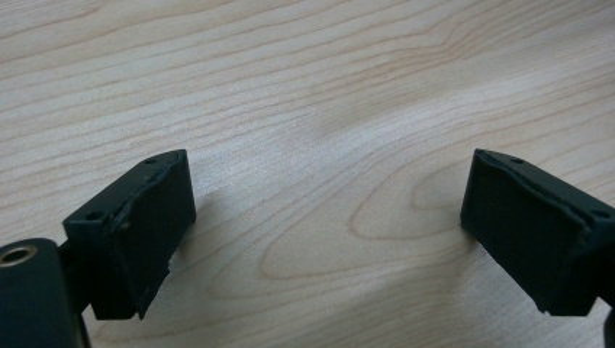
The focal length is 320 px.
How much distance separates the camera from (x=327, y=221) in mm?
108

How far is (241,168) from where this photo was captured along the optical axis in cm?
11.6

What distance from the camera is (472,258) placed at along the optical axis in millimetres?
103

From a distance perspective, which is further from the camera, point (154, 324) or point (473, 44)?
point (473, 44)

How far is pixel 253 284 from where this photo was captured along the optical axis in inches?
3.95

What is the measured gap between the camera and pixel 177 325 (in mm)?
96

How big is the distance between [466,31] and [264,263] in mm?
129

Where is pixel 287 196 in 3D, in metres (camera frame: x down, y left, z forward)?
(0.008, 0.007, 0.111)

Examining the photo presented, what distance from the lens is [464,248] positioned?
0.104m

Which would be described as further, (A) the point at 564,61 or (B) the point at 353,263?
(A) the point at 564,61

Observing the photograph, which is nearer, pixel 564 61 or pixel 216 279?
pixel 216 279

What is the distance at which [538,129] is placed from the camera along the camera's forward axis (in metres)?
0.118

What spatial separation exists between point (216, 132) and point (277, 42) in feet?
0.163

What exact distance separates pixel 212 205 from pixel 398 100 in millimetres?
82

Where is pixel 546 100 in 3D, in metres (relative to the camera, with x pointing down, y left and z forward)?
(-0.029, -0.094, 0.123)

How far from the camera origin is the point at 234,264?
0.103 m

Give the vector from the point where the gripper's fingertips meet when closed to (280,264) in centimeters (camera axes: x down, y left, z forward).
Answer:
(2.8, 1.9, -0.9)

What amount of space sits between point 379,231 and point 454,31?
0.320 feet

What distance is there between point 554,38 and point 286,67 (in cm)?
11.6

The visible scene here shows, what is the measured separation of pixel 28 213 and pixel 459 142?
15.6 centimetres

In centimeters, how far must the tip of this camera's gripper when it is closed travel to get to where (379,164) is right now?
1.8

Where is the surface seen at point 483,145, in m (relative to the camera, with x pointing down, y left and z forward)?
(-0.011, -0.066, 0.118)

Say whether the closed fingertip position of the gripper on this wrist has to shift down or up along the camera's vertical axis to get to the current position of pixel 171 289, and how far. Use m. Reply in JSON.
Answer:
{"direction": "down", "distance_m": 0.035}

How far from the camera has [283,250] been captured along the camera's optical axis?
0.105 m

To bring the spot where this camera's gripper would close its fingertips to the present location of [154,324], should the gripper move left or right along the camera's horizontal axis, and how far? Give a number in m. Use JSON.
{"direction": "left", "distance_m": 0.056}
